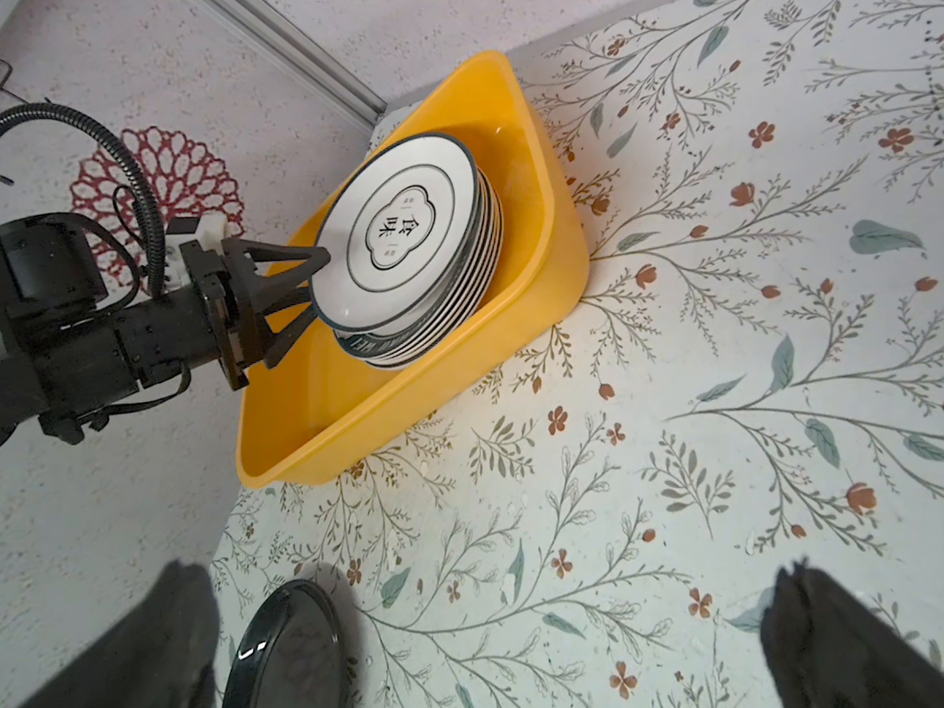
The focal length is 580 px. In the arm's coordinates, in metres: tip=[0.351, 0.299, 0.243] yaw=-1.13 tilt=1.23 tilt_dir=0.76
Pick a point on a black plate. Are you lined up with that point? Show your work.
Black plate: pixel (286, 683)
Going straight down, the gripper lands at: (878, 676)
Error right in the picture ≈ -0.398 m
Error up in the picture ≈ 0.015 m
Picture right, in the arm's axes = (cos(yaw), sin(yaw)) = (cos(-1.13), sin(-1.13)) = (0.427, -0.904)
Picture up, in the arm's axes = (-sin(yaw), cos(yaw)) = (0.904, 0.427)
Move = error right × picture right + error up × picture up = -0.398 × (0.427, -0.904) + 0.015 × (0.904, 0.427) = (-0.156, 0.366) m
Target = tip + move = (0.351, 0.299) + (-0.156, 0.366) = (0.195, 0.665) m
Length of the move = √((-0.156)² + 0.366²) = 0.398 m
Lined up (within 0.02 m)? 0.398 ≥ 0.02, so no
